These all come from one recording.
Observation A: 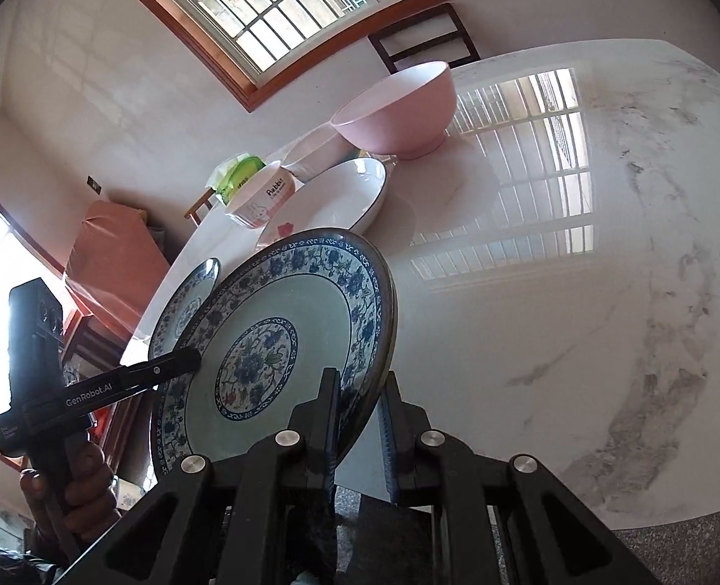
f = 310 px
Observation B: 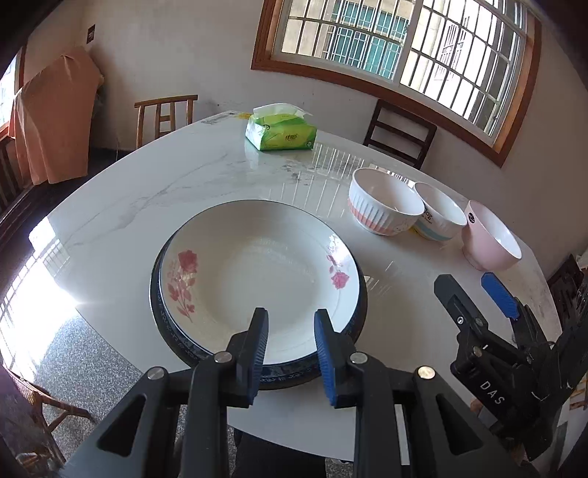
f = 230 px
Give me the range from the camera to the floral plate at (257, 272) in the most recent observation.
209 mm
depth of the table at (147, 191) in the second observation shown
284 mm
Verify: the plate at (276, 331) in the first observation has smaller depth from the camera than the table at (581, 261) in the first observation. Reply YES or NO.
NO
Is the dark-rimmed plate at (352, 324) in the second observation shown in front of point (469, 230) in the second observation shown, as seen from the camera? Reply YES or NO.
YES
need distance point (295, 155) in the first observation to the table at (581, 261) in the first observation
381 mm
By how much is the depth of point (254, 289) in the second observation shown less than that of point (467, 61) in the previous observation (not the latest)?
613 mm
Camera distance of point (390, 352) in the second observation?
189 mm
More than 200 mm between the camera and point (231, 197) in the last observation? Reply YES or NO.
YES
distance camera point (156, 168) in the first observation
1594 mm
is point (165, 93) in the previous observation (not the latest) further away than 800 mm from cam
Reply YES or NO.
YES
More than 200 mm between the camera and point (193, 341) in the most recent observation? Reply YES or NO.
NO
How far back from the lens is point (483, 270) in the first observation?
180 mm
